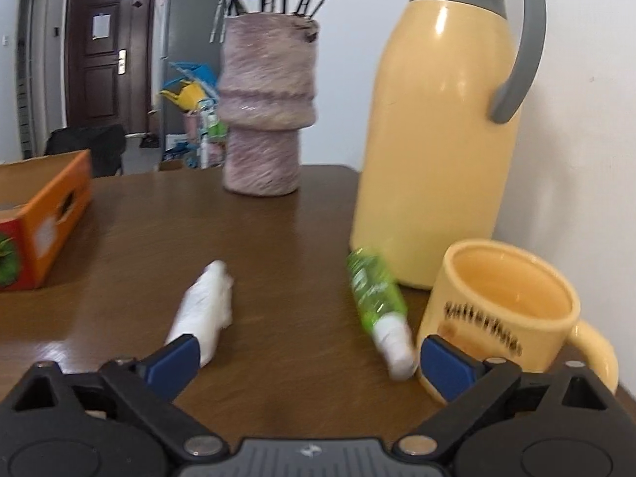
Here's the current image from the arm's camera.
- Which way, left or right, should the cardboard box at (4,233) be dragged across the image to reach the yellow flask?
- Right.
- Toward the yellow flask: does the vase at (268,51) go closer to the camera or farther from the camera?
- Closer.
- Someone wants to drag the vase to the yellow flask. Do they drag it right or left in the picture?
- Right.
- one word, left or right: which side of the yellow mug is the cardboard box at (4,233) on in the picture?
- Left.
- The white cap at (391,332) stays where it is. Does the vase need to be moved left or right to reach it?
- Right.
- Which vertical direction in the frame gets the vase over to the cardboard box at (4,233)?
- Down.
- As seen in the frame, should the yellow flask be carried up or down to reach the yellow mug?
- Down.
